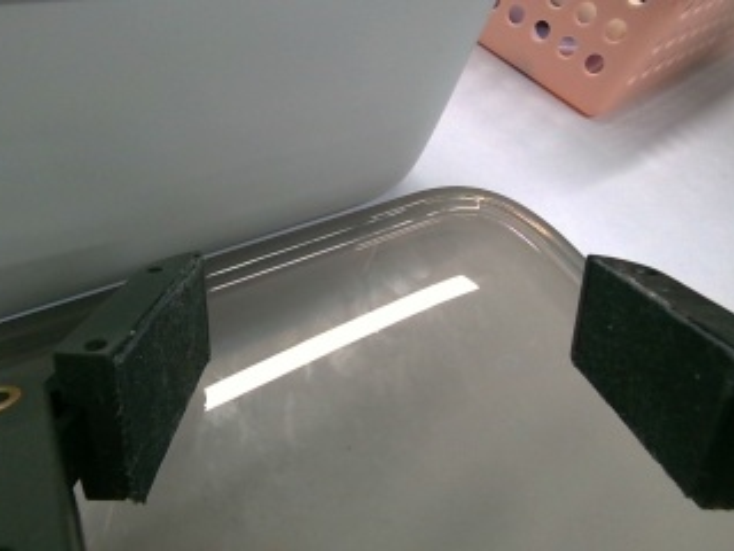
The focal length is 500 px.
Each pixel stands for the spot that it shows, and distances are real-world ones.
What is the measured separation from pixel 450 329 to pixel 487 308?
0.015 m

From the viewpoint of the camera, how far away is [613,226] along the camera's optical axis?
19.7 centimetres

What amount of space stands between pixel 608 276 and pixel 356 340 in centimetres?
6.6

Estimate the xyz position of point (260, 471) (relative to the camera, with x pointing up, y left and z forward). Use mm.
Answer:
(-43, 24, 109)

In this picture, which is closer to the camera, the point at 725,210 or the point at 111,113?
the point at 111,113

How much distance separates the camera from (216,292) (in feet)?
0.434

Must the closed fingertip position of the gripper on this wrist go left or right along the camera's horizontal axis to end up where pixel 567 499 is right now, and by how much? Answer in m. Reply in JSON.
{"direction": "right", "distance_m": 0.045}

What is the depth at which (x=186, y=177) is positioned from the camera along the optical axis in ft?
0.356

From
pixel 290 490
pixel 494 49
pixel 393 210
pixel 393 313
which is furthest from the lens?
pixel 494 49

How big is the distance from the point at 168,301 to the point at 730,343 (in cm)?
7.9

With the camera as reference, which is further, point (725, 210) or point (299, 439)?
point (725, 210)

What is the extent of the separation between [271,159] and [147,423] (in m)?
0.072

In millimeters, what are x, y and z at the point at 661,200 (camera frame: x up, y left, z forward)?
(32, -124, 216)

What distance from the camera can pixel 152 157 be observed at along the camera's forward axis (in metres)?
0.098

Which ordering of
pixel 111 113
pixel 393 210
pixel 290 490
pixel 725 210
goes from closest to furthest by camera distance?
1. pixel 111 113
2. pixel 290 490
3. pixel 393 210
4. pixel 725 210

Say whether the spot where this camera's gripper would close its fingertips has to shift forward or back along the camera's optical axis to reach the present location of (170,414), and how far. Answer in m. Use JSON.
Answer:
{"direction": "back", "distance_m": 0.039}

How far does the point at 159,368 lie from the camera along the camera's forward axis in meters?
0.071

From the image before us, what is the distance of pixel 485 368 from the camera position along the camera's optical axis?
13.9 cm

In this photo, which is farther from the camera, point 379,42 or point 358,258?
point 358,258

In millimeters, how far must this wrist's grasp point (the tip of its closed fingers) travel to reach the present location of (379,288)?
33

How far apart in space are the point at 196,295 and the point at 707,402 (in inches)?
3.12

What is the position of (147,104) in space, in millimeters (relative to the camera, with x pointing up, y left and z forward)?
(31, 40, 87)

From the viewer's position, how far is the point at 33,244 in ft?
0.322

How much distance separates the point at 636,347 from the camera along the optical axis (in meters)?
0.083

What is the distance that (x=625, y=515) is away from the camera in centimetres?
12.3

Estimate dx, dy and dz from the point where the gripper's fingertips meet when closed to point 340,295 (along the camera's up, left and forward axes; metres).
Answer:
(0.002, 0.011, 0.028)

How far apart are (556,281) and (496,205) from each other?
35 mm
